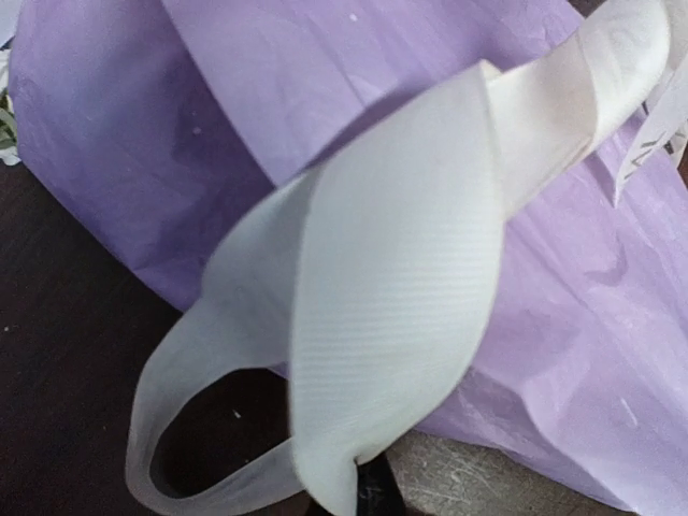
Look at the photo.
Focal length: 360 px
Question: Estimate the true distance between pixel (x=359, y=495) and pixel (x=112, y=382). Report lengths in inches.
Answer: 5.4 inches

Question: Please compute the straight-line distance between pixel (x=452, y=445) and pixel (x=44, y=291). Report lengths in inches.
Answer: 8.7 inches

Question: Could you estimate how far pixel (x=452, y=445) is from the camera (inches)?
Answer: 5.6 inches

